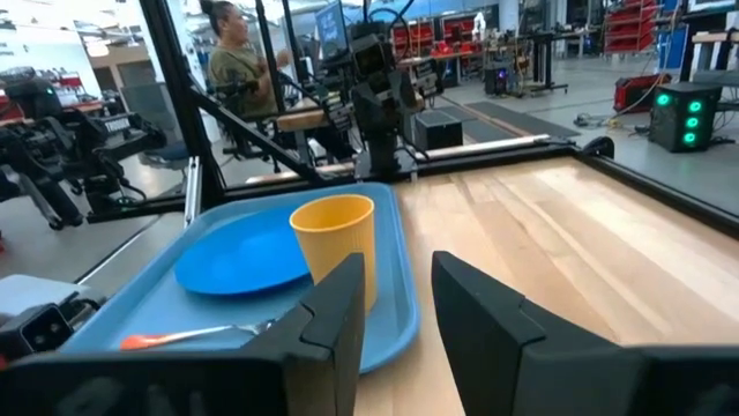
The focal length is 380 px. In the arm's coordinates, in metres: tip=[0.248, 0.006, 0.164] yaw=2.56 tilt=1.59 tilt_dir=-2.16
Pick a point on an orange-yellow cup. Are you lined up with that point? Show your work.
Orange-yellow cup: at (321, 232)
Spot straight below the gripper: below the image
Gap right in the image ≈ -0.061 m
Gap up in the image ≈ 0.203 m
Image right, in the arm's axes = (cos(yaw), sin(yaw)) = (cos(2.56), sin(2.56)) = (-0.836, 0.549)
Image up, in the arm's axes = (-sin(yaw), cos(yaw)) = (-0.549, -0.836)
Move = gap right × image right + gap up × image up = -0.061 × (-0.836, 0.549) + 0.203 × (-0.549, -0.836) = (-0.060, -0.203) m
Target = tip + move = (0.248, 0.006) + (-0.060, -0.203) = (0.188, -0.197) m
Length of the move = √((-0.060)² + (-0.203)²) = 0.212 m
Lined up (within 0.02 m)? 0.212 ≥ 0.02, so no
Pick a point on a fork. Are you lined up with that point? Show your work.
Fork: at (136, 341)
Spot straight below the gripper: below the image
Gap right in the image ≈ -0.274 m
Gap up in the image ≈ 0.217 m
Image right, in the arm's axes = (cos(yaw), sin(yaw)) = (cos(2.56), sin(2.56)) = (-0.836, 0.549)
Image up, in the arm's axes = (-sin(yaw), cos(yaw)) = (-0.549, -0.836)
Move = gap right × image right + gap up × image up = -0.274 × (-0.836, 0.549) + 0.217 × (-0.549, -0.836) = (0.110, -0.332) m
Target = tip + move = (0.248, 0.006) + (0.110, -0.332) = (0.358, -0.326) m
Length of the move = √(0.110² + (-0.332)²) = 0.350 m
Lined up (within 0.02 m)? 0.350 ≥ 0.02, so no
